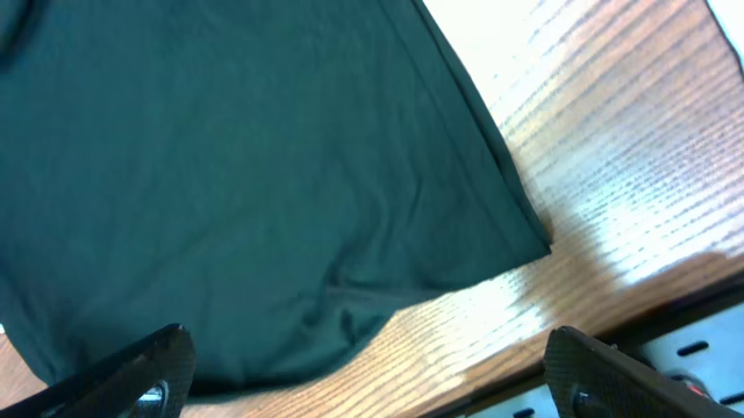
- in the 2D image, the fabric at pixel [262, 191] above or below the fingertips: Above.
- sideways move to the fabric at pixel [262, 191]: 3 inches left.
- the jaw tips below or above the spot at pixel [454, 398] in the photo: Above.
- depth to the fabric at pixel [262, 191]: 12 inches.
